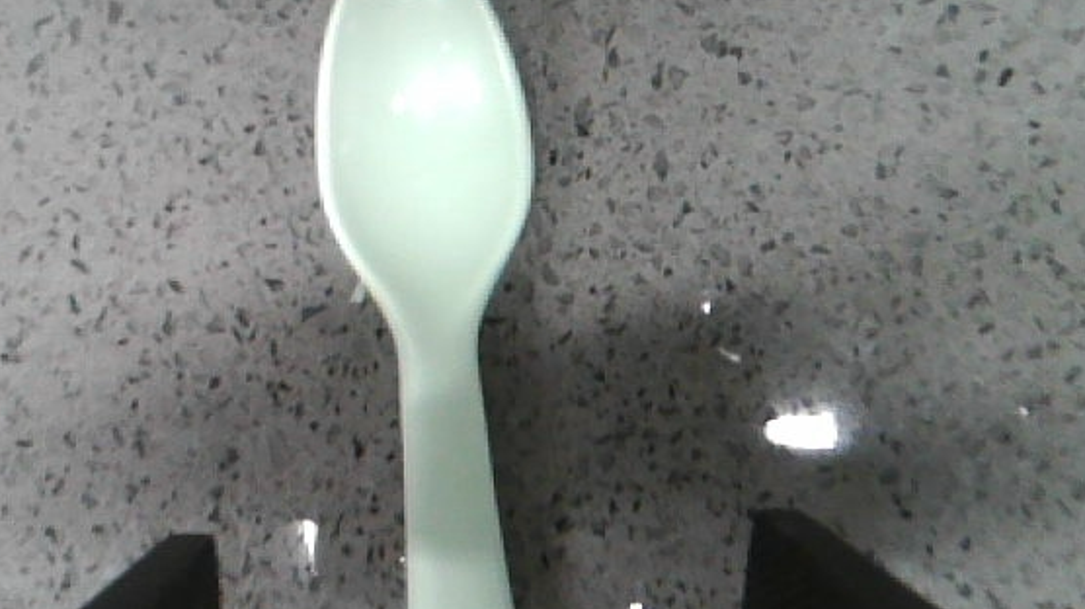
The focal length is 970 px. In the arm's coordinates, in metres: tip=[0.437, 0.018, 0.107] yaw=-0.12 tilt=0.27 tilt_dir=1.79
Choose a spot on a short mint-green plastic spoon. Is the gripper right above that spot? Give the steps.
Short mint-green plastic spoon: at (424, 125)
Where the gripper would land: (495, 509)
Offset right in the picture ≈ -0.011 m
Offset up in the picture ≈ 0.059 m
Picture right, in the arm's axes = (cos(yaw), sin(yaw)) = (cos(-0.12), sin(-0.12)) = (0.993, -0.120)
Picture up, in the arm's axes = (-sin(yaw), cos(yaw)) = (0.120, 0.993)
Move = offset right · picture right + offset up · picture up = -0.011 · (0.993, -0.120) + 0.059 · (0.120, 0.993) = (-0.004, 0.060) m
Goal = tip + move = (0.437, 0.018) + (-0.004, 0.060) = (0.433, 0.078) m
Distance to move = √((-0.004)² + 0.060²) = 0.060 m
Lined up (within 0.02 m)? 0.060 ≥ 0.02, so no
